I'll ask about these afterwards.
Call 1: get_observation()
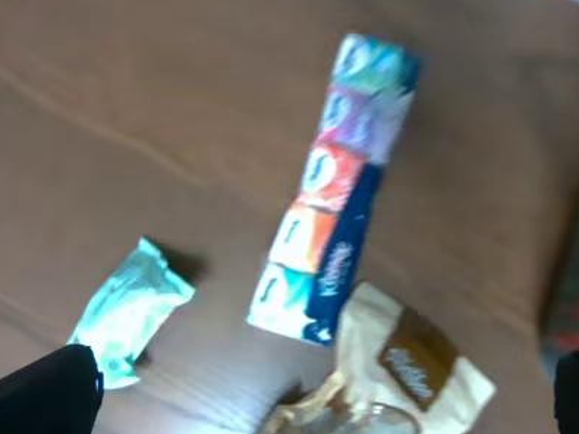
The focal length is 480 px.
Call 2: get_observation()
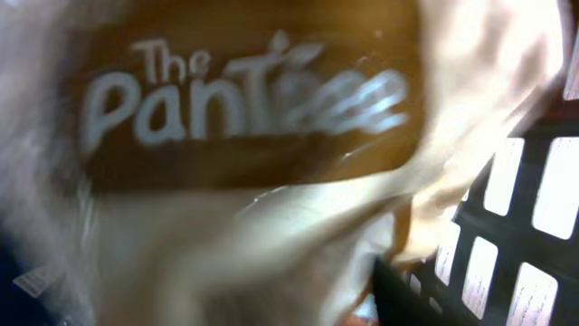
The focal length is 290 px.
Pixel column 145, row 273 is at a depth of 0.102m.
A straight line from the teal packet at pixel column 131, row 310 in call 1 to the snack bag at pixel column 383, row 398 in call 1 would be 0.218m long.
